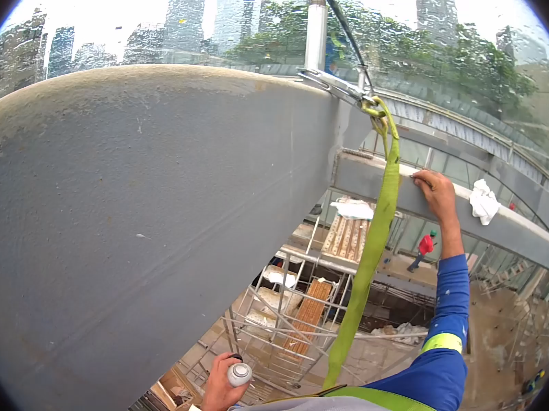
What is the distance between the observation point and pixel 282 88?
0.651ft

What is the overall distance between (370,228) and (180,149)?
14.94 inches

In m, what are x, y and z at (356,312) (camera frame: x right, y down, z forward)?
(0.212, 0.275, 0.465)

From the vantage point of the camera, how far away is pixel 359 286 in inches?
17.12

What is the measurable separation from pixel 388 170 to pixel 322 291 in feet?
11.561

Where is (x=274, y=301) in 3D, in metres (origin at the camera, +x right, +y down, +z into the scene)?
(0.007, 1.219, 2.489)

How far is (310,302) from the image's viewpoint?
3.341m

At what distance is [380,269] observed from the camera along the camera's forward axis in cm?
540.7

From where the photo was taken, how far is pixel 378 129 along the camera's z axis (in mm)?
370

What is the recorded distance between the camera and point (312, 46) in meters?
0.373

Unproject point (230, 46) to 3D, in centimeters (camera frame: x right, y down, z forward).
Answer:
(-27.2, -99.6, 102.6)

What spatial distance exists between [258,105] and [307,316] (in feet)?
11.469

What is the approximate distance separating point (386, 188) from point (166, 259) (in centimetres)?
35.7

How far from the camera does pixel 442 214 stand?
13.69 inches

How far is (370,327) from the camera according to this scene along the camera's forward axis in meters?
6.995

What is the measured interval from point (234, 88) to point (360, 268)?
434 millimetres

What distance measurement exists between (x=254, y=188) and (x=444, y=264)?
1.425 ft

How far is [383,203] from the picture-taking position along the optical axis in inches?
14.09
